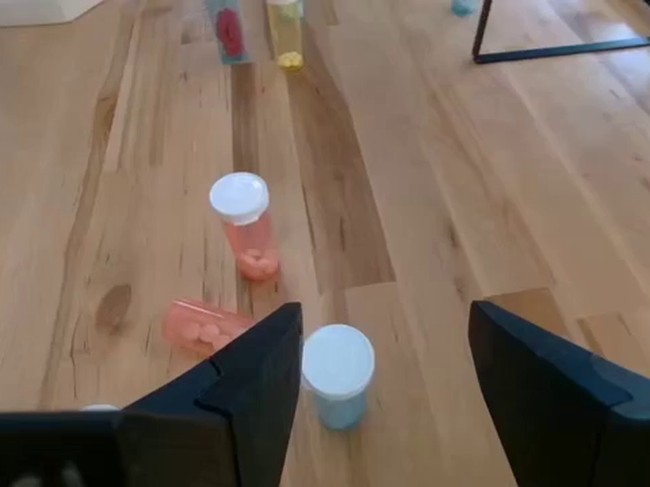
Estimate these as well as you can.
Looking through the camera, the white-capped blue bottle at (339, 375) is about 15.0cm away.
The front-to-back separation from pixel (531, 111) back to pixel (164, 57) is 5.8cm.
Of the two, pixel (611, 73) and pixel (519, 305), the farther is pixel (611, 73).
From where the picture was taken, the pink bottle at (245, 222) is about 20.2cm away.
